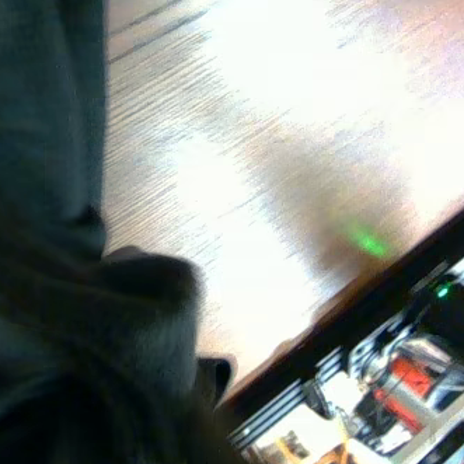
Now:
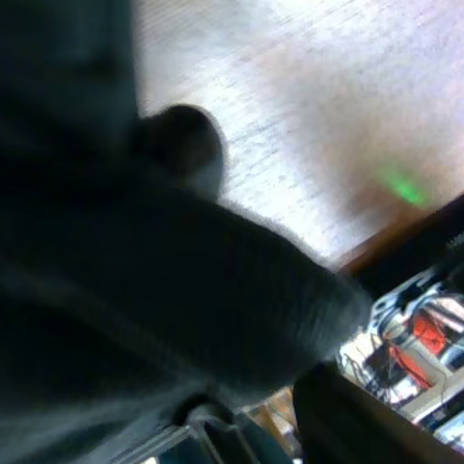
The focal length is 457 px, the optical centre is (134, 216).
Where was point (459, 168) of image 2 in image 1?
[411, 223]
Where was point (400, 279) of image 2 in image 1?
[373, 325]
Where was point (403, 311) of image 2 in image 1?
[380, 355]
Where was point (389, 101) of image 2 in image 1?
[343, 174]
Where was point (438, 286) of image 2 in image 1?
[408, 329]
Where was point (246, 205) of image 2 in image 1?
[231, 270]
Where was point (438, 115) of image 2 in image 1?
[386, 181]
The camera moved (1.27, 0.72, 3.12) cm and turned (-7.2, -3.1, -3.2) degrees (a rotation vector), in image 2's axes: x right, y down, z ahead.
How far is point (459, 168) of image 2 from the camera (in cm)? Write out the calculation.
In image 1: (411, 223)
Lens distortion: small
Corrected for the turn = (411, 223) rotated by (7.2, 3.1, 3.2) degrees = (448, 181)
Disparity in y = 181 - 168 = 13 px
Pixels from centre = 181 - 216 = -35 px
Depth = (focal length · move down - pixels from centre · move ahead) / disparity = (457 · 0.72 - (-35) · 3.12) / 13 = (329.04 - (-109.2)) / 13 = 438.24 / 13 = 33.7 cm
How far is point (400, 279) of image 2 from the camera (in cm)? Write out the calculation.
In image 1: (373, 325)
Lens distortion: small
Corrected for the turn = (373, 325) rotated by (7.2, 3.1, 3.2) degrees = (394, 282)
Disparity in x = 394 - 400 = -6 px, too small to triangulate
Depth by eye ≈ 36.0 cm
